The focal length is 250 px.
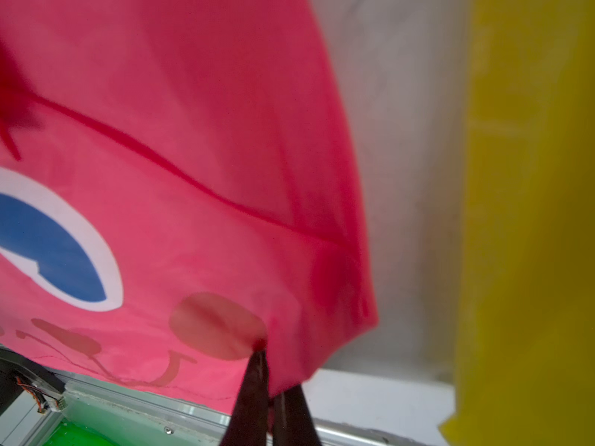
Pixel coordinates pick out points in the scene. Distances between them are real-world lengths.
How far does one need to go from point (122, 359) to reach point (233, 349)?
0.275 ft

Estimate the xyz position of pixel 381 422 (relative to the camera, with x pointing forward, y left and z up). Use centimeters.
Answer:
(10.8, -3.4, -7.8)

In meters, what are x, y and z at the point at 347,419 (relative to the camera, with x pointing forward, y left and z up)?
(0.115, -0.022, -0.082)

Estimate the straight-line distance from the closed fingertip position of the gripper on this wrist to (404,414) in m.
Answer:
0.052

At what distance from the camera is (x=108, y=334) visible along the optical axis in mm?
116

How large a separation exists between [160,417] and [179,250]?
9.54 inches

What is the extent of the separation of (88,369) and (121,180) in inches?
6.68

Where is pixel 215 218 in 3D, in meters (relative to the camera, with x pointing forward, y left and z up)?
(0.060, 0.021, 0.001)

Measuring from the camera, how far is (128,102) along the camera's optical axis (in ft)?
0.156

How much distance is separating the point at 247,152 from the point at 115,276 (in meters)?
0.073

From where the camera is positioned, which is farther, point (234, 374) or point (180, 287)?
point (234, 374)

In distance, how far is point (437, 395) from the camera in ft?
0.286

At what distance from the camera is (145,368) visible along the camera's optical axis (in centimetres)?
13.1

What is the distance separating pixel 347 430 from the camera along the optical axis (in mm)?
122

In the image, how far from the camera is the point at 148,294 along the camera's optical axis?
9.0 centimetres

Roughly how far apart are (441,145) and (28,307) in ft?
0.625

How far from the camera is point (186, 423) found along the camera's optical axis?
0.672 ft

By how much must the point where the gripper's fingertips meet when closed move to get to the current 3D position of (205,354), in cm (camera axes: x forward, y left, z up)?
(1.2, 3.2, -0.3)

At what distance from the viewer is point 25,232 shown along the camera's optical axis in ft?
0.260

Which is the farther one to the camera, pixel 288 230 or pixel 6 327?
pixel 6 327

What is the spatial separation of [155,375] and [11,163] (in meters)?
0.118

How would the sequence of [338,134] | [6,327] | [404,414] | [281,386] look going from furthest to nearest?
1. [6,327]
2. [404,414]
3. [281,386]
4. [338,134]

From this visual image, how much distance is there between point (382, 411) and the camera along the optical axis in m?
0.103

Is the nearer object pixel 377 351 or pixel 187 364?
pixel 377 351

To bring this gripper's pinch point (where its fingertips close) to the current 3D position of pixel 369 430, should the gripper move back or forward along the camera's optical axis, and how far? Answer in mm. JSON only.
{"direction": "forward", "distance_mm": 20}

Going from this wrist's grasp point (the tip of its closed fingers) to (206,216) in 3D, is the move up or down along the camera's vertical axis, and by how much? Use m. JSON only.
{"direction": "up", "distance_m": 0.052}

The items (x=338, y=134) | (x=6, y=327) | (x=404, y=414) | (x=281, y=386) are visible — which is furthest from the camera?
(x=6, y=327)
